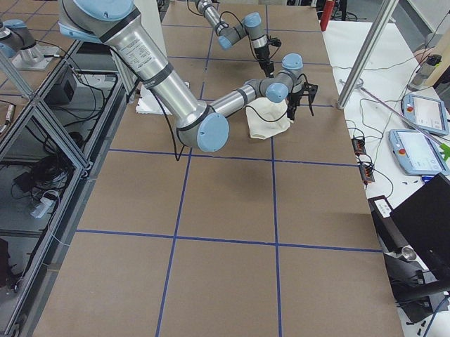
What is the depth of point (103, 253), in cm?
98.6
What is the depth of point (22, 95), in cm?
151.3
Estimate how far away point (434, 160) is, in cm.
135.2
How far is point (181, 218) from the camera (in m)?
1.064
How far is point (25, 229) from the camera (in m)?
1.789
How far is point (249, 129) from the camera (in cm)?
133.5
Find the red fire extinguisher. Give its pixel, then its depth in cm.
(325, 20), 206.2 cm
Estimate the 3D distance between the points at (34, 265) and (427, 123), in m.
2.531
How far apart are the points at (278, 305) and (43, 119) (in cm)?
170.6
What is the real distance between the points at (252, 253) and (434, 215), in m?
0.610
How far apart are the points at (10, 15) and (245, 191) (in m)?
2.440
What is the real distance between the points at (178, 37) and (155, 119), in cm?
82.8
